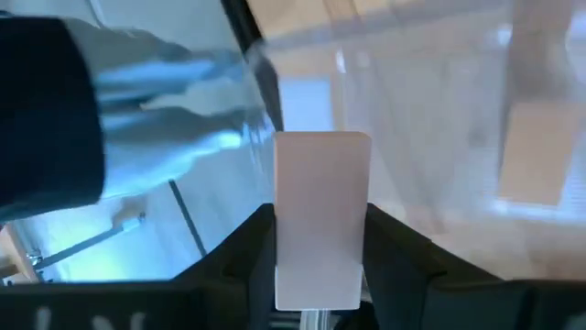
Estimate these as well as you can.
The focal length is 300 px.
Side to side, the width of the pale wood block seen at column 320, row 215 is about 0.03 m.
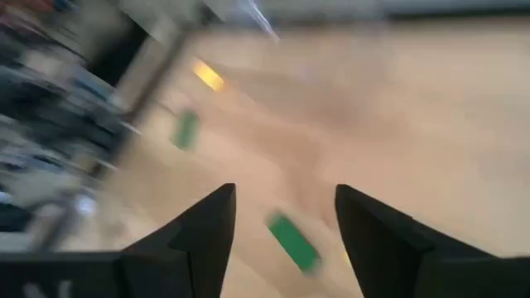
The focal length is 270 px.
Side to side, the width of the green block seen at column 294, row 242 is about 0.03 m.
